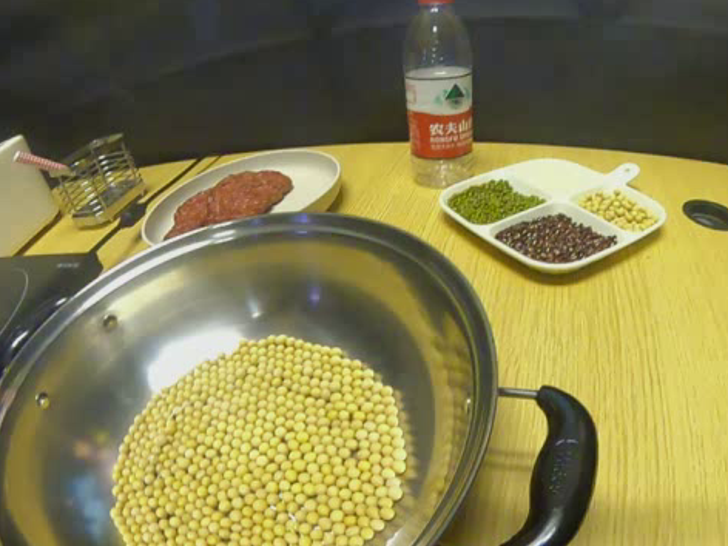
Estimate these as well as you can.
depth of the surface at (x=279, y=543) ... 18.6 centimetres.
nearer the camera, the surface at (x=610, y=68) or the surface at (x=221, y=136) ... The surface at (x=610, y=68).
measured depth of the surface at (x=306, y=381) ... 26.3 centimetres.
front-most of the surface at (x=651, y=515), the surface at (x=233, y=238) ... The surface at (x=651, y=515).
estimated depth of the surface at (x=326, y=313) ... 28.8 centimetres.
